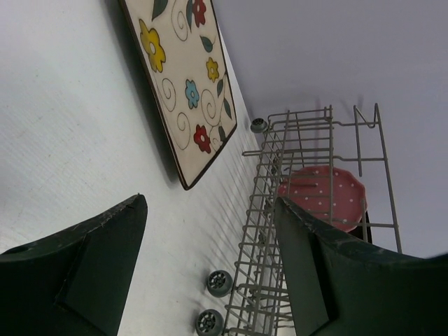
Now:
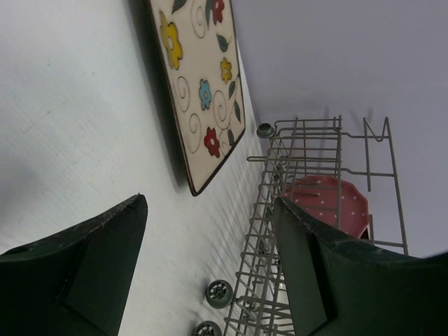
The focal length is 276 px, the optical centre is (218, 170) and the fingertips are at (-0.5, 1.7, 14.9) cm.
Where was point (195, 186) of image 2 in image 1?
[187, 181]
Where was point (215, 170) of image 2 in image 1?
[206, 165]
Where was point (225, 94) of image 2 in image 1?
[213, 92]
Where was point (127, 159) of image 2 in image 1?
[117, 158]
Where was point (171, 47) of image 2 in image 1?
[153, 51]
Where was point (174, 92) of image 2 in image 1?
[159, 93]
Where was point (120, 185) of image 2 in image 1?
[112, 181]
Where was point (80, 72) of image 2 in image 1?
[66, 81]
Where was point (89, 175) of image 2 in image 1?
[82, 173]
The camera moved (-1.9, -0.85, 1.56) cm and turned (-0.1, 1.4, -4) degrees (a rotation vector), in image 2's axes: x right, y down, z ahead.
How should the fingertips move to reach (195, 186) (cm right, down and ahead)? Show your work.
Match in image 1: (187, 181)
Lens distortion: small
With the camera's turn undone = (187, 181) rotated by (0.1, -1.4, 4) degrees = (179, 178)
Shift in x = 179 − 195 = -16 px
Pixels from centre = 179 − 218 = -39 px
Depth = (focal length × move right − pixels from centre × move ahead) / shift = (276 × (-1.9) − (-39) × 1.56) / (-16) = (-524.4 − (-60.84)) / (-16) = -463.56 / (-16) = 29.0 cm
Right of the camera = (x − centre x) × depth / focal length = (195 − 218) × 29.0 / 276 = -2.4 cm
Down from the camera = (y − centre y) × depth / focal length = (186 − 170) × 29.0 / 276 = 1.7 cm
Offset = (right, down, depth) − fingertips = (-2.4, 1.7, 29.0) − (-0.5, 1.7, 14.9) = (-1.9, 0.0, 14.1) cm
Between the fingers? no
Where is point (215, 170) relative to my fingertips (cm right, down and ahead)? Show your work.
Match in image 1: (206, 165)
Lens distortion: small
With the camera's turn undone = (206, 165) rotated by (0.1, -1.4, 4) degrees = (200, 163)
Shift in x = 200 − 215 = -15 px
Pixels from centre = 200 − 218 = -18 px
Depth = (focal length × move right − pixels from centre × move ahead) / shift = (276 × (-1.9) − (-18) × 1.56) / (-15) = (-524.4 − (-28.08)) / (-15) = -496.32 / (-15) = 33.1 cm
Right of the camera = (x − centre x) × depth / focal length = (215 − 218) × 33.1 / 276 = -0.4 cm
Down from the camera = (y − centre y) × depth / focal length = (170 − 170) × 33.1 / 276 = 0.0 cm
Offset = (right, down, depth) − fingertips = (-0.4, 0.0, 33.1) − (-0.5, 1.7, 14.9) = (0.1, -1.7, 18.2) cm
Between the fingers? no
